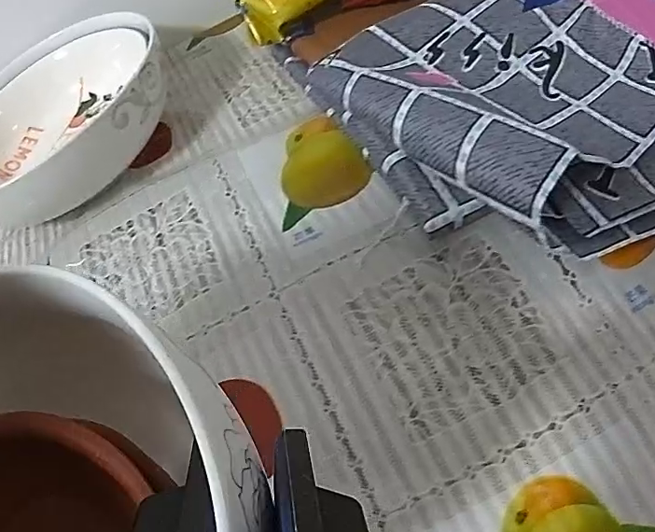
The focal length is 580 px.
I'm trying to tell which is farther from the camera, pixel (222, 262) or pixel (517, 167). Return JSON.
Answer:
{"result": "pixel (222, 262)"}
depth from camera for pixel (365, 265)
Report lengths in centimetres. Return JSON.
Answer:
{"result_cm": 28.2}
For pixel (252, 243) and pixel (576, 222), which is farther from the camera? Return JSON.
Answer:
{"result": "pixel (252, 243)"}
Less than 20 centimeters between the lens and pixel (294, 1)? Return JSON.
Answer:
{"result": false}
